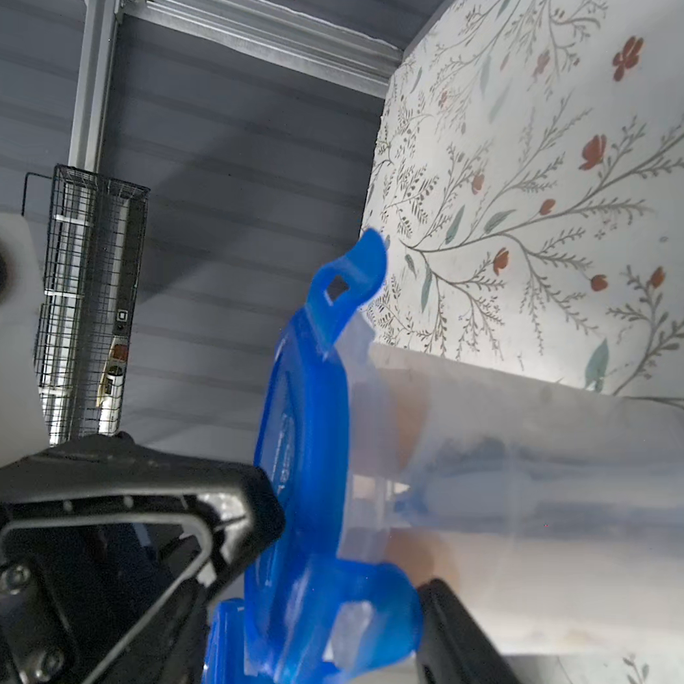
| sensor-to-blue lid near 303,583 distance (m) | 0.08 |
